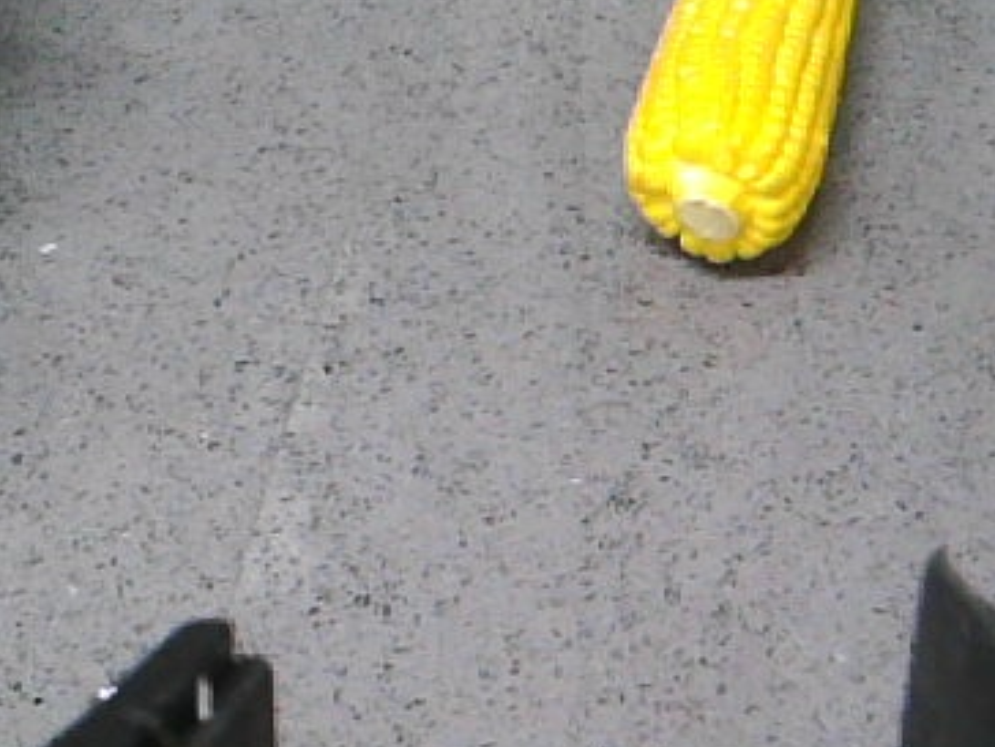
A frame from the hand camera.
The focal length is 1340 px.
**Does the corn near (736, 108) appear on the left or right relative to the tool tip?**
right

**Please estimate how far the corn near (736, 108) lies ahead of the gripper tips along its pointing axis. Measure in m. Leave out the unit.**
0.238

